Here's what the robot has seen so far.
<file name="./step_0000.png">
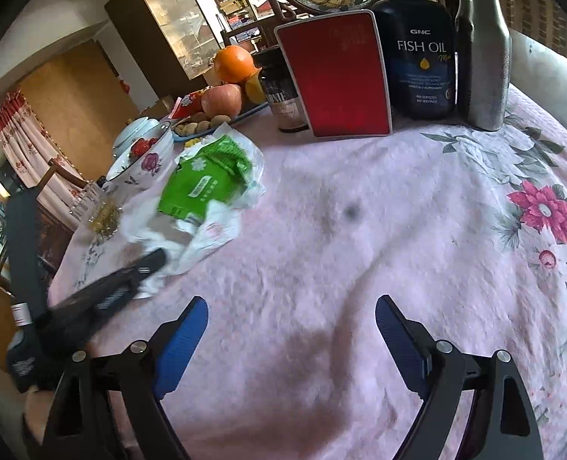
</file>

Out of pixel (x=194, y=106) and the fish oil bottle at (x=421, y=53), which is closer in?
the fish oil bottle at (x=421, y=53)

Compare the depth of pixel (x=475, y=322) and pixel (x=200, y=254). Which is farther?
pixel (x=200, y=254)

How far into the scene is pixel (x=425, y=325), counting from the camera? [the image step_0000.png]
0.113 meters

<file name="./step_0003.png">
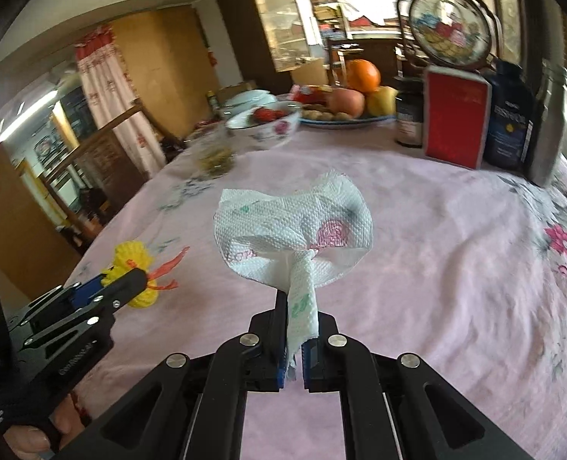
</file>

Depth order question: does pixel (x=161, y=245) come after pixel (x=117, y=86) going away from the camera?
no

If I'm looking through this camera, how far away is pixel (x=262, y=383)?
0.063 meters

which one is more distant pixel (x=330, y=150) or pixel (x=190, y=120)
pixel (x=190, y=120)

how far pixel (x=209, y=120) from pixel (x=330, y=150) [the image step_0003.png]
2.129 meters

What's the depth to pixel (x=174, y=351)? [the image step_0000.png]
0.077 meters

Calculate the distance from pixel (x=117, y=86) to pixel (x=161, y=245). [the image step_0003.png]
1.763 meters

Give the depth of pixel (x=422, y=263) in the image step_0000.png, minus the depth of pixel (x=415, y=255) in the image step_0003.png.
-0.064 meters

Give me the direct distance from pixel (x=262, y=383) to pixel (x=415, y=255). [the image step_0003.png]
0.193 meters

